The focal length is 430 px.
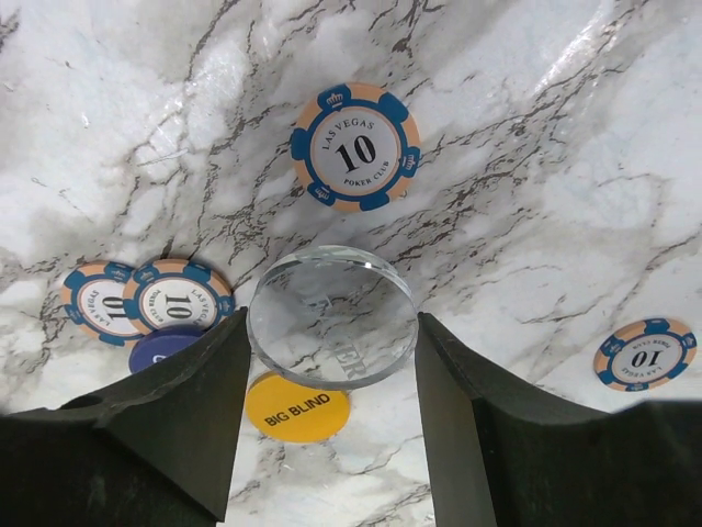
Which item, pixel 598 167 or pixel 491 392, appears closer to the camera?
pixel 491 392

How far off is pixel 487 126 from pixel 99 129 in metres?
0.120

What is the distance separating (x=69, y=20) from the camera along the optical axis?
116 mm

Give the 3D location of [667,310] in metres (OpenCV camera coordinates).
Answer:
(0.125, 0.017, 0.169)

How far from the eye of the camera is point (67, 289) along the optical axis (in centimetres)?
16.1

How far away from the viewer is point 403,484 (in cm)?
23.5

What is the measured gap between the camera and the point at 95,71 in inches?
4.84

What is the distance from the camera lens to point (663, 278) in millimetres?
161

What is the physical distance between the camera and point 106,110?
12.9 cm

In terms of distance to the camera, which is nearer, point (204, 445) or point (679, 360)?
point (204, 445)

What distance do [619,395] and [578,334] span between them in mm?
48

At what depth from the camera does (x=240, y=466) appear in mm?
226

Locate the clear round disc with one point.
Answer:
(331, 316)

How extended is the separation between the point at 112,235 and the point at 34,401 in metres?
0.108

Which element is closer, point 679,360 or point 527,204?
point 527,204

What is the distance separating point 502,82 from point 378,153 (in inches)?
1.62

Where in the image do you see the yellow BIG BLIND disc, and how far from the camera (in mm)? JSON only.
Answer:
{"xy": [297, 407], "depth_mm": 196}

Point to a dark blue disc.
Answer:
(166, 349)

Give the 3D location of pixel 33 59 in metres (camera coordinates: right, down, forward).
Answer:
(-0.092, -0.060, 0.121)

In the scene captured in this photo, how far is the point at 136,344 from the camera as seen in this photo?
0.172 m
